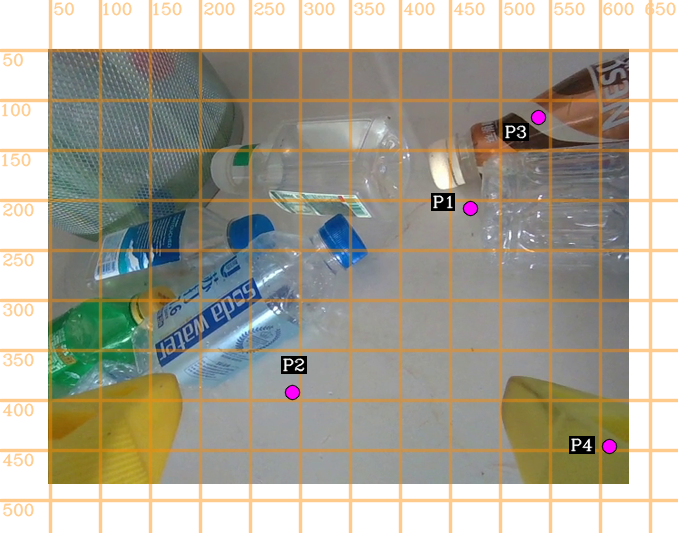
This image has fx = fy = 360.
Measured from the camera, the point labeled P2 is 23 cm away.
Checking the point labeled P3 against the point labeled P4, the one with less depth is the point labeled P4.
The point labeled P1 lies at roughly 24 cm from the camera.
